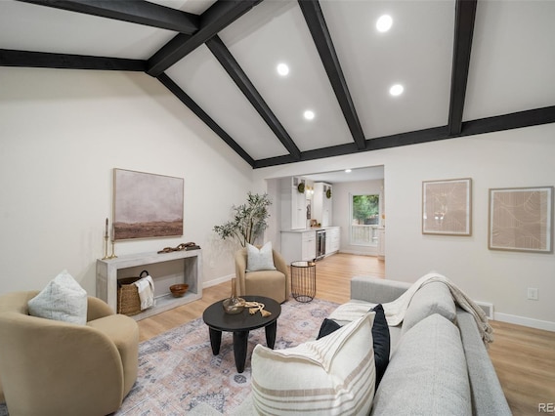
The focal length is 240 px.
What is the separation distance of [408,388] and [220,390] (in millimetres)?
1638

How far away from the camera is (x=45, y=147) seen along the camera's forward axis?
2805 mm

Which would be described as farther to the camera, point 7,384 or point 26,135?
point 26,135

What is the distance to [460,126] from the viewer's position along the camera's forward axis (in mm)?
3027

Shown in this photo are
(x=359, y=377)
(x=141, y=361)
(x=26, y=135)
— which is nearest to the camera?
(x=359, y=377)

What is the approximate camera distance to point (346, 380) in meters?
0.75

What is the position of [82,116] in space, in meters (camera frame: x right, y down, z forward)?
(-2.38, -1.12, 3.07)

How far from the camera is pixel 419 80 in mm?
2827

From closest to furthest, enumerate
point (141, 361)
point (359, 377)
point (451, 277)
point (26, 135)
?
1. point (359, 377)
2. point (141, 361)
3. point (26, 135)
4. point (451, 277)

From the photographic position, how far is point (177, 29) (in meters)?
2.62

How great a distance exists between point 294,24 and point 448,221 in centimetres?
317

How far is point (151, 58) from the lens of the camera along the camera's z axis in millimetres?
3488

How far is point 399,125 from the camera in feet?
11.4

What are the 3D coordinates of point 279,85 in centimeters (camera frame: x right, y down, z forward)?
(5, -177, 346)

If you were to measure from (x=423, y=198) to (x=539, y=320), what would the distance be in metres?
1.90

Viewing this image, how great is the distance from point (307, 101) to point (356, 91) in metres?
0.72

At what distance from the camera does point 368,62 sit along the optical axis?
2.81 m

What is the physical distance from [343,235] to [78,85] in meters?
7.37

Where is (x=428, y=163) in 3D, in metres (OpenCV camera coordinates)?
(2.21, -0.65, 3.38)

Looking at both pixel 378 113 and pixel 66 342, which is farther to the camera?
pixel 378 113

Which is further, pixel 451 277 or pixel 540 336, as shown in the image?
pixel 451 277

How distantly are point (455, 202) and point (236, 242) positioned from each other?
391 cm

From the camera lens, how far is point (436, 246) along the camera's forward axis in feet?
10.9
